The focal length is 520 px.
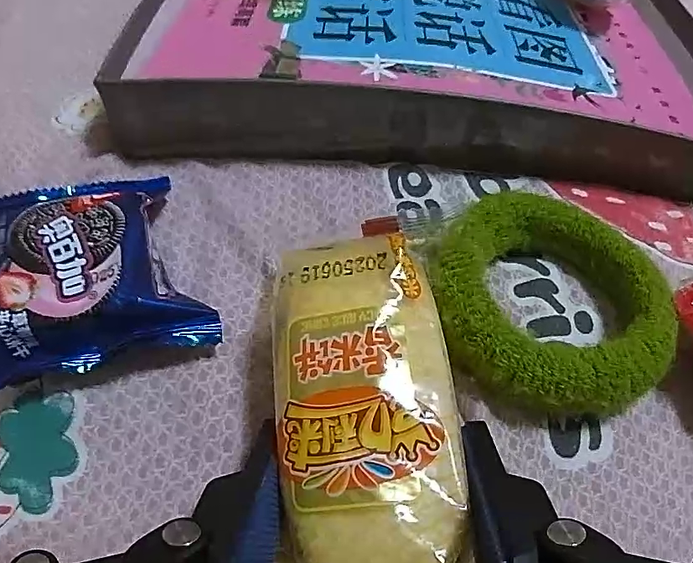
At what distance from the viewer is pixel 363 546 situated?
0.09 m

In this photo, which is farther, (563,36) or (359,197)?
(563,36)

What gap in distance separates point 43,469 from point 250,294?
8.1 cm

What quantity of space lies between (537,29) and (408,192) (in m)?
0.15

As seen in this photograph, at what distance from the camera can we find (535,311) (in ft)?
0.51

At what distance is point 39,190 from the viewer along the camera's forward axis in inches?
5.96

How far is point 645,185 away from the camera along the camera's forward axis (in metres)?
0.19

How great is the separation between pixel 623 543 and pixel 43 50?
0.32 m

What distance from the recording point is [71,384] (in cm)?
13.0

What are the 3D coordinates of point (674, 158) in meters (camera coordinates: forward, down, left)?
(0.181, -0.053, -0.136)

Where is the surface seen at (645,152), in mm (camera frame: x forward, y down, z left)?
(181, -54, -120)

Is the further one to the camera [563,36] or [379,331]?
[563,36]

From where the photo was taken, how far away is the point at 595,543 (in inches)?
2.72

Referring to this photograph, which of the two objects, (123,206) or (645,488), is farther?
(123,206)

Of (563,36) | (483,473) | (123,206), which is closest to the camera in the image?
(483,473)

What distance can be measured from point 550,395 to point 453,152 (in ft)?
0.34

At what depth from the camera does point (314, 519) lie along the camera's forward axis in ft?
0.31

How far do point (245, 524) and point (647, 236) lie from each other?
179 mm

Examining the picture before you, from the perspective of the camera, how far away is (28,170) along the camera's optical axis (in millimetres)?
175

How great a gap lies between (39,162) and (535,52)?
0.24 m

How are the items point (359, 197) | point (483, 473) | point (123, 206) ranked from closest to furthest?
point (483, 473)
point (123, 206)
point (359, 197)

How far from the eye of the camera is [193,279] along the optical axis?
0.516ft

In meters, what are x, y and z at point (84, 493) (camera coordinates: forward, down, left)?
(0.115, 0.054, 0.070)
